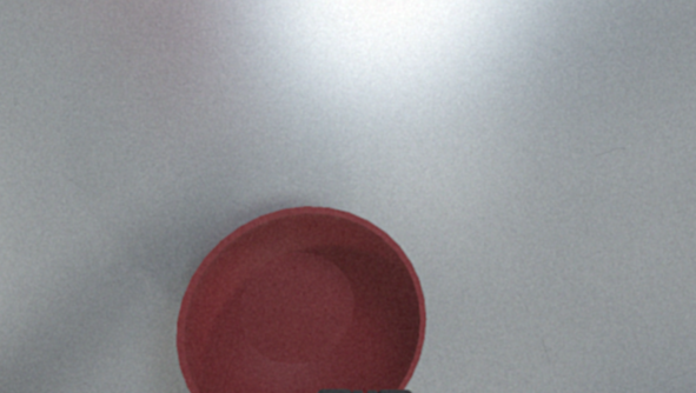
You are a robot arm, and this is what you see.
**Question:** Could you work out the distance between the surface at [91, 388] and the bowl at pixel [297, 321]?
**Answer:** The surface at [91, 388] and the bowl at pixel [297, 321] sit about 3.8 inches from each other.

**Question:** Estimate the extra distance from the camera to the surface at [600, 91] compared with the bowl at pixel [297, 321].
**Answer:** The distance from the camera to the surface at [600, 91] exceeds that to the bowl at pixel [297, 321] by 1.5 inches.

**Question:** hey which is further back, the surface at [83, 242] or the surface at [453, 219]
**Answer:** Comparing how far the surface at [83, 242] and the surface at [453, 219] are from the camera, the farther is the surface at [453, 219].

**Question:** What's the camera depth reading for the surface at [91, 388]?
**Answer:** Judging by eye, the surface at [91, 388] is 8.8 inches from the camera.

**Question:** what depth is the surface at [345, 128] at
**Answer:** Along the camera's viewing axis, the surface at [345, 128] is 9.7 inches out.

